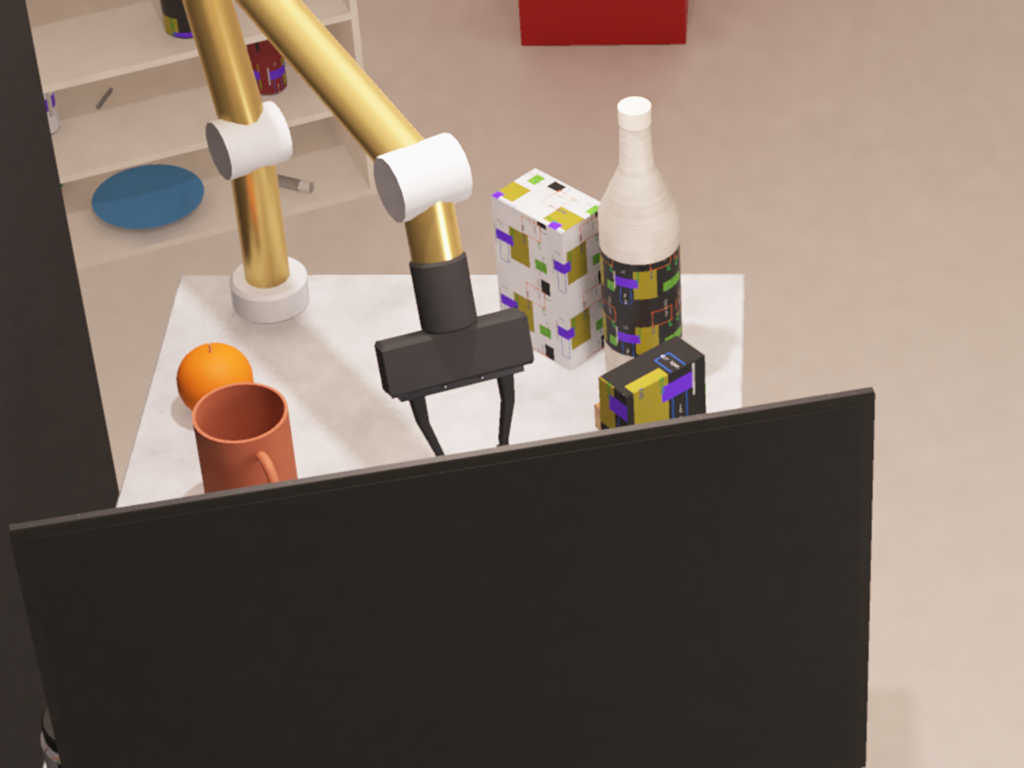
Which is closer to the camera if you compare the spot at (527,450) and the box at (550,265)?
the spot at (527,450)
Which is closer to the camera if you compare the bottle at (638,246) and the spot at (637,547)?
the spot at (637,547)
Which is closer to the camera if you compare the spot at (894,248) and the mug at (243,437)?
the mug at (243,437)
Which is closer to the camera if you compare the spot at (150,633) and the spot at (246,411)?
the spot at (150,633)
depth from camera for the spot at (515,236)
275 cm
